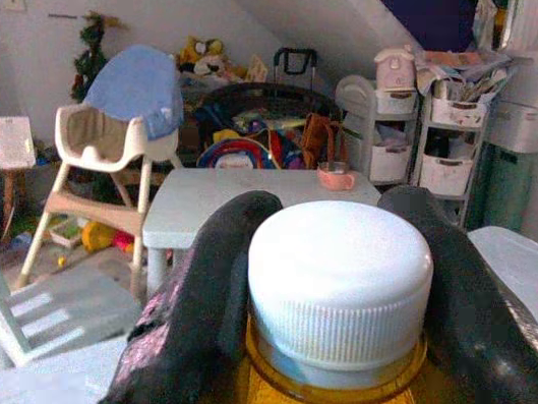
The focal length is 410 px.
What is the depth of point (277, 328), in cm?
6.1
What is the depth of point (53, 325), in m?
0.921
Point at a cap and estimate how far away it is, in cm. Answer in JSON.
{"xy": [339, 277], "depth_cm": 5.8}
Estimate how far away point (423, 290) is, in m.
0.061
